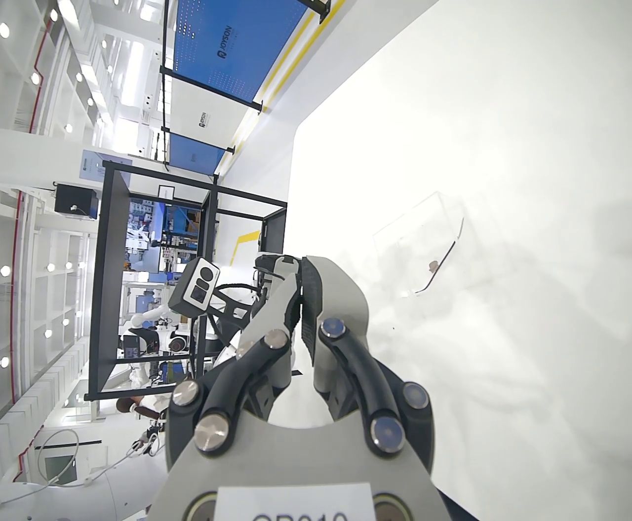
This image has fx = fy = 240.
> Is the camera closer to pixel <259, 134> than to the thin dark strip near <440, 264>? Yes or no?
No.
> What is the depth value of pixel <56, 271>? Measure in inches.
161.3 inches, roughly.
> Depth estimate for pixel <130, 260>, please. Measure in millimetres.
Roughly 4145 millimetres.
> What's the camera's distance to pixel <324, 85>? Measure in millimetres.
2048 millimetres or so.
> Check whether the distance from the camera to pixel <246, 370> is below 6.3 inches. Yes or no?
Yes.
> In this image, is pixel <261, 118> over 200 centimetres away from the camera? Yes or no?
Yes.
